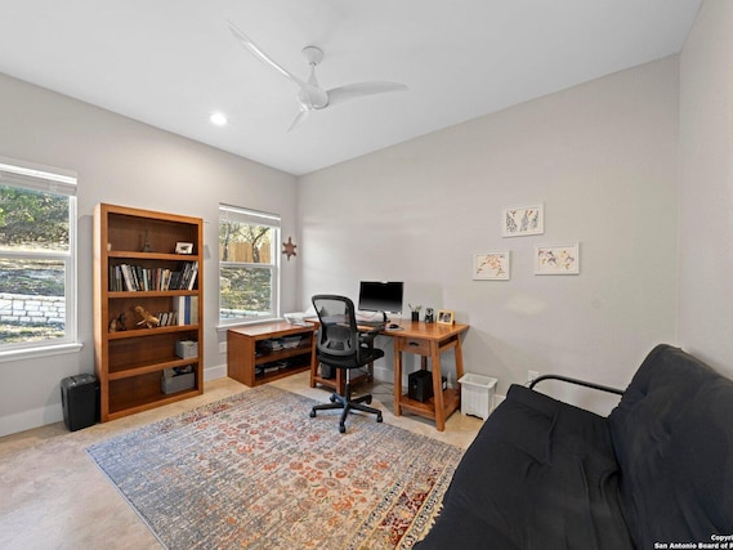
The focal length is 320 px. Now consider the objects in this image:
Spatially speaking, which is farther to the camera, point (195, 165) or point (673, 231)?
point (195, 165)

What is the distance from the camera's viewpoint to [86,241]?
2.65 metres

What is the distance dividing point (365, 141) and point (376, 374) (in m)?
2.64

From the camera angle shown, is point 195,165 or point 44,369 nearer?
point 44,369

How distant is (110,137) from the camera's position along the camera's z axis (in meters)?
2.75

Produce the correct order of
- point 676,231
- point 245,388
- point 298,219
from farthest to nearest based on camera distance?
point 298,219 > point 245,388 > point 676,231

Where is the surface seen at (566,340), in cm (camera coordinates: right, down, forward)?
(155, 51, 255)

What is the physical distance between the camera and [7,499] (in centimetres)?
162

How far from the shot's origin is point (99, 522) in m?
1.50

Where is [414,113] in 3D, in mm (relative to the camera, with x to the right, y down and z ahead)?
(423, -1465, 2899)

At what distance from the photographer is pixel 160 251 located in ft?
10.2

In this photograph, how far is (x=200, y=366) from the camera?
3.10 meters

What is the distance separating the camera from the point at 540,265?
2662 millimetres

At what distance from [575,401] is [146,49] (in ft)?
13.0

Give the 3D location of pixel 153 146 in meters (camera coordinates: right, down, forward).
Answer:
(-2.12, -1.28, 3.05)

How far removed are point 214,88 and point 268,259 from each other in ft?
7.29

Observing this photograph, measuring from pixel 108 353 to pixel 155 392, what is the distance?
61 centimetres

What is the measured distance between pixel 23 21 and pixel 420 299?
3505mm

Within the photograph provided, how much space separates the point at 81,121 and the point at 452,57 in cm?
304

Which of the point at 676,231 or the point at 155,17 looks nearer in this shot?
the point at 155,17

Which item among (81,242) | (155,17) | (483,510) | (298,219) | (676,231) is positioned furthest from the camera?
(298,219)

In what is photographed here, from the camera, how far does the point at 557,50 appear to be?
7.00 feet

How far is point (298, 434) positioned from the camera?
2.38 m
